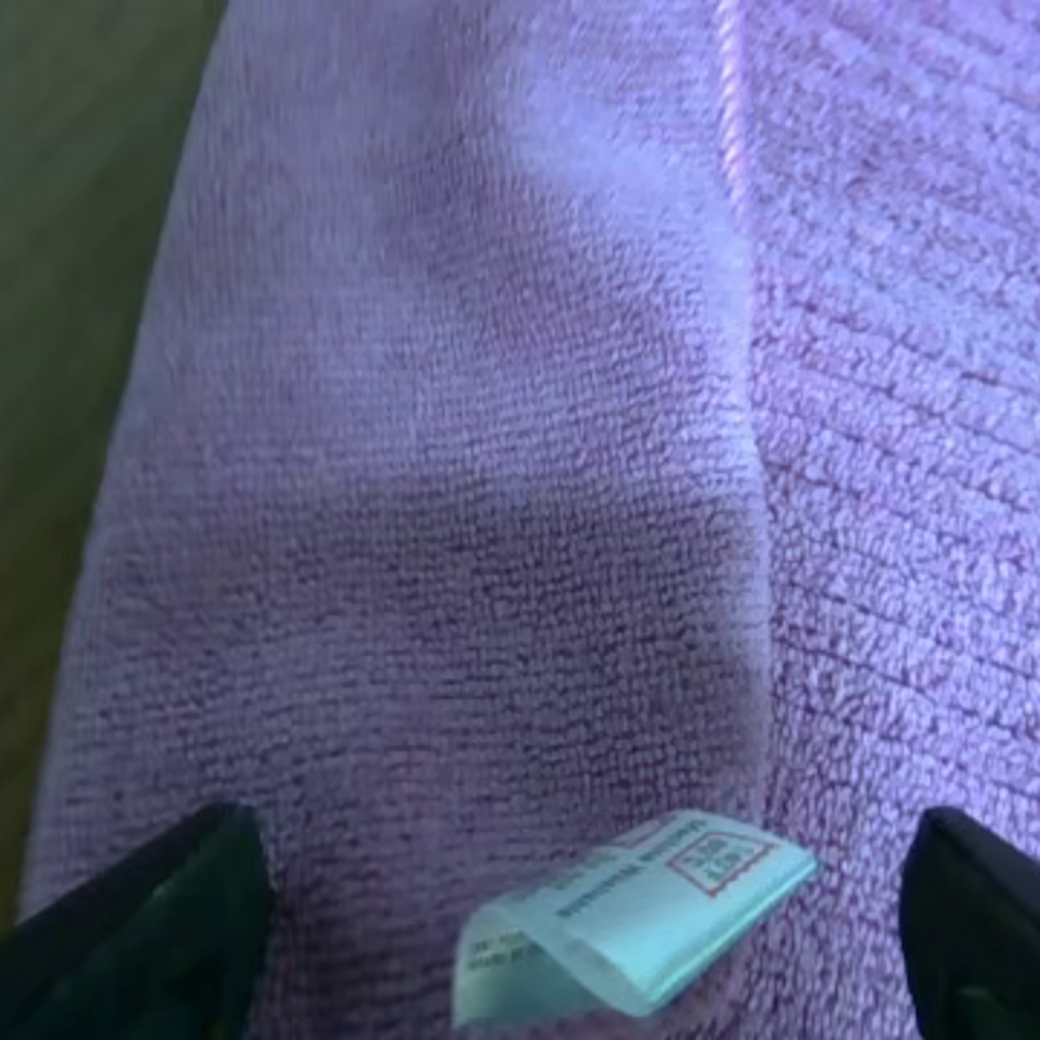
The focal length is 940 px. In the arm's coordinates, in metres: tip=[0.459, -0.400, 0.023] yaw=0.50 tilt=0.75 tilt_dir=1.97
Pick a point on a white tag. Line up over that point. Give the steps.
White tag: at (605, 937)
Where the gripper would land: (566, 853)
Gap right in the picture ≈ 0.002 m
Gap up in the picture ≈ -0.005 m
Picture right, in the arm's axes = (cos(yaw), sin(yaw)) = (cos(0.50), sin(0.50)) = (0.878, 0.479)
Picture up, in the arm's axes = (-sin(yaw), cos(yaw)) = (-0.479, 0.878)
Move = gap right × picture right + gap up × picture up = 0.002 × (0.878, 0.479) + (-0.005) × (-0.479, 0.878) = (0.004, -0.003) m
Target = tip + move = (0.459, -0.400) + (0.004, -0.003) = (0.463, -0.403) m
Length of the move = √(0.004² + (-0.003)²) = 0.005 m
Lined up already (within 0.02 m)? 0.005 < 0.02, so yes
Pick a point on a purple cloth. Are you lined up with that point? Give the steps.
Purple cloth: at (1015, 547)
Where the gripper would land: (566, 853)
Gap right in the picture ≈ 0.064 m
Gap up in the picture ≈ 0.040 m
Picture right, in the arm's axes = (cos(yaw), sin(yaw)) = (cos(0.50), sin(0.50)) = (0.878, 0.479)
Picture up, in the arm's axes = (-sin(yaw), cos(yaw)) = (-0.479, 0.878)
Move = gap right × picture right + gap up × picture up = 0.064 × (0.878, 0.479) + 0.040 × (-0.479, 0.878) = (0.037, 0.066) m
Target = tip + move = (0.459, -0.400) + (0.037, 0.066) = (0.496, -0.334) m
Length of the move = √(0.037² + 0.066²) = 0.076 m
Lined up (within 0.02 m)? 0.076 ≥ 0.02, so no
